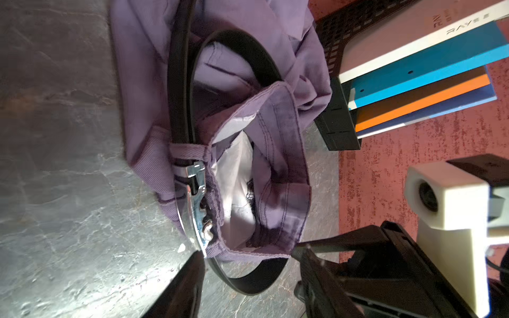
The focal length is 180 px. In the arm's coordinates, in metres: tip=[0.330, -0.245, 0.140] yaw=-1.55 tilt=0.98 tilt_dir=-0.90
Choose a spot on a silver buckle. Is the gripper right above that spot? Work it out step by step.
Silver buckle: pixel (191, 213)
Going straight down, the gripper lands at: (155, 216)
Error right in the picture ≈ 0.008 m
Error up in the picture ≈ 0.010 m
Picture right, in the arm's axes = (cos(yaw), sin(yaw)) = (cos(-1.55), sin(-1.55)) = (0.021, -1.000)
Picture up, in the arm's axes = (-sin(yaw), cos(yaw)) = (1.000, 0.021)
Move = error right × picture right + error up × picture up = 0.008 × (0.021, -1.000) + 0.010 × (1.000, 0.021) = (0.010, -0.008) m
New position = tip + move = (0.330, -0.245) + (0.010, -0.008) = (0.340, -0.253) m
Length of the move = √(0.010² + (-0.008)²) = 0.013 m
Lined up (within 0.02 m)? 0.013 < 0.02, so yes
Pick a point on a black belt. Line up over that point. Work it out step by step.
Black belt: pixel (184, 51)
Going straight down, the gripper lands at: (155, 216)
Error right in the picture ≈ -0.003 m
Error up in the picture ≈ 0.135 m
Picture right, in the arm's axes = (cos(yaw), sin(yaw)) = (cos(-1.55), sin(-1.55)) = (0.021, -1.000)
Picture up, in the arm's axes = (-sin(yaw), cos(yaw)) = (1.000, 0.021)
Move = error right × picture right + error up × picture up = -0.003 × (0.021, -1.000) + 0.135 × (1.000, 0.021) = (0.135, 0.006) m
New position = tip + move = (0.330, -0.245) + (0.135, 0.006) = (0.465, -0.239) m
Length of the move = √(0.135² + 0.006²) = 0.135 m
Lined up to begin with (within 0.02 m)? 0.135 ≥ 0.02, so no
